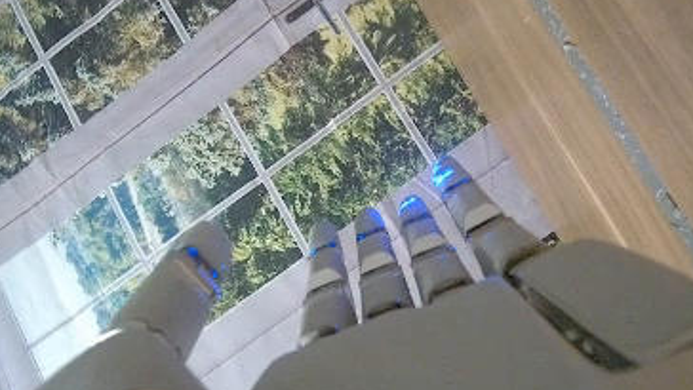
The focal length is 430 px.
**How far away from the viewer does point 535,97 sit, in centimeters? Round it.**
36 cm or so.

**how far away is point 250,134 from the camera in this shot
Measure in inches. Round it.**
About 23 in from the camera.

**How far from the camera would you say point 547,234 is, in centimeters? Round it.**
Approximately 51 cm.

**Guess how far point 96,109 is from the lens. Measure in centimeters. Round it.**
Its depth is about 63 cm.

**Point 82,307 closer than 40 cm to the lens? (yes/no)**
No

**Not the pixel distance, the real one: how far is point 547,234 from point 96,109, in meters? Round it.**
Just about 0.63 m.

